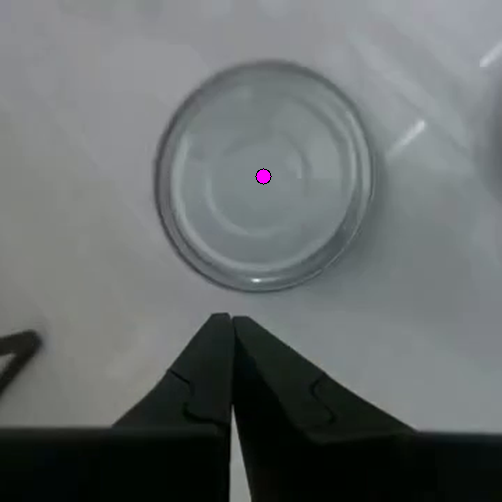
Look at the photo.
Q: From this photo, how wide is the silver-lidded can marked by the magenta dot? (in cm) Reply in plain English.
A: Around 8.5 cm, I'd say.
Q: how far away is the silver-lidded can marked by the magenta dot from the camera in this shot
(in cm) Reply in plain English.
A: Maybe 16.9 cm.
